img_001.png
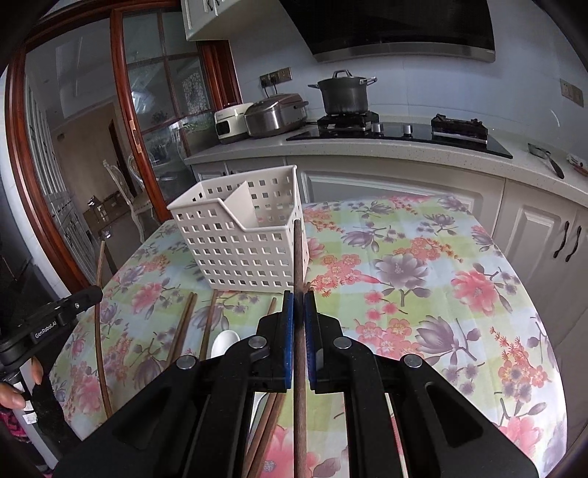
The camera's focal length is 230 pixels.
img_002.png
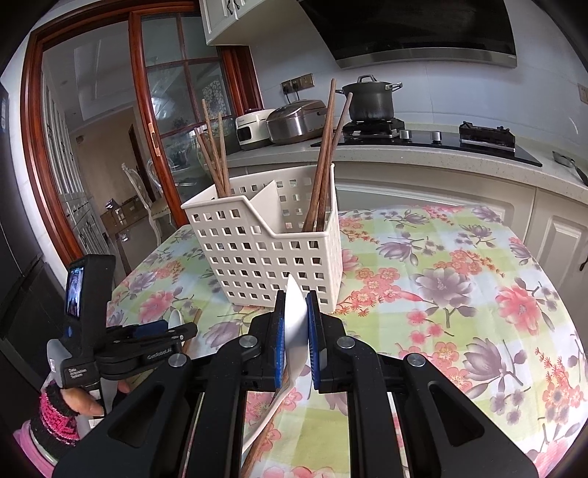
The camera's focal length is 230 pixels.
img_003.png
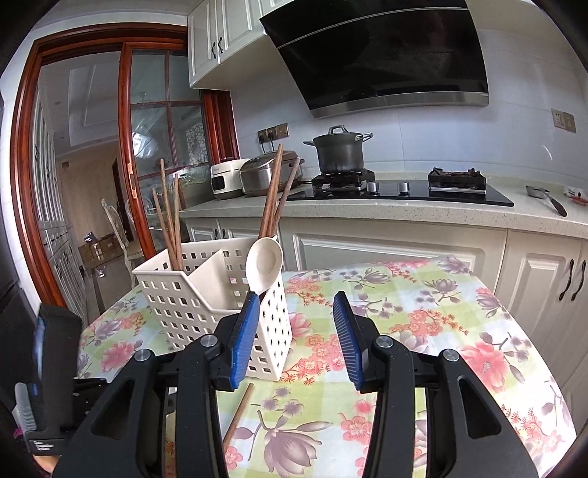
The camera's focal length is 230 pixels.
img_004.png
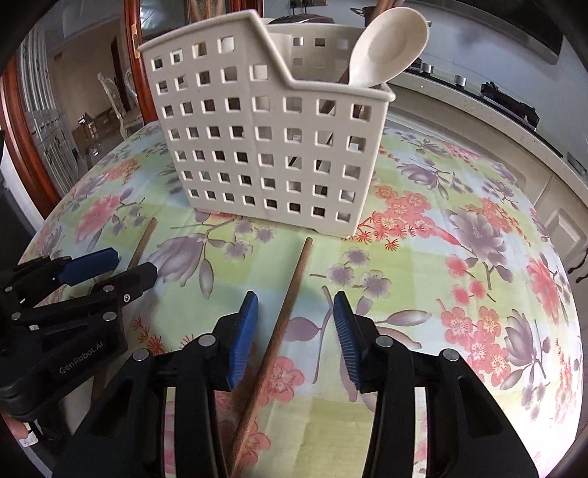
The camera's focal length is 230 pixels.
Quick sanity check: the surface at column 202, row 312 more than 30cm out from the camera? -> no
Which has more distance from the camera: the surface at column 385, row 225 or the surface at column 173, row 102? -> the surface at column 385, row 225
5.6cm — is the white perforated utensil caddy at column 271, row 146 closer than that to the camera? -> no
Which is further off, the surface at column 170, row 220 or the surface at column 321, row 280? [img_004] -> the surface at column 170, row 220
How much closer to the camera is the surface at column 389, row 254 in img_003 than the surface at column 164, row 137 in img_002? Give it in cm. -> 53.0cm
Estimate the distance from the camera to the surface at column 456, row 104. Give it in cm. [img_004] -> 34.0cm
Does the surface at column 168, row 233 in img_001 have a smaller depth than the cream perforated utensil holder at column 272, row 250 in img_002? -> no
